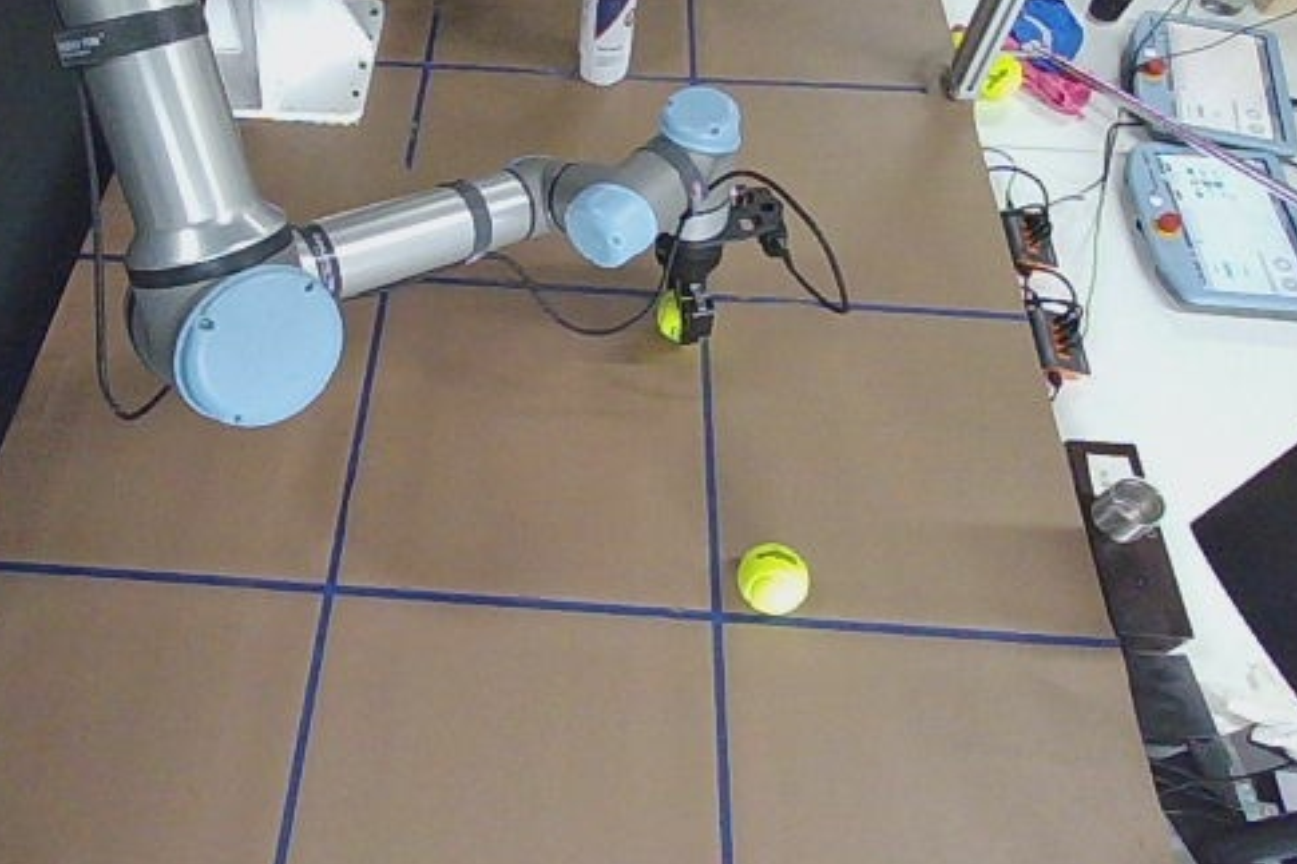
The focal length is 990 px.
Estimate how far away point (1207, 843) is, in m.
0.966
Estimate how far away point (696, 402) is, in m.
1.149
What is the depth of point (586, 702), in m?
0.958
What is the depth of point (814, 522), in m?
1.062
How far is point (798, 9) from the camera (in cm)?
155.9
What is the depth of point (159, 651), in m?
0.982
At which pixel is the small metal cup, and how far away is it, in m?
(1124, 509), 1.078 m
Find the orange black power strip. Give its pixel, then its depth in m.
(1060, 341), 1.278 m
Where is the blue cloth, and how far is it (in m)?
(1046, 20), 1.685 m
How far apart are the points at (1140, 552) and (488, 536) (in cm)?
71.8
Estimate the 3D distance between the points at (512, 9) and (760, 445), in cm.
81.9
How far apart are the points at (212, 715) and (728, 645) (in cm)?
50.9
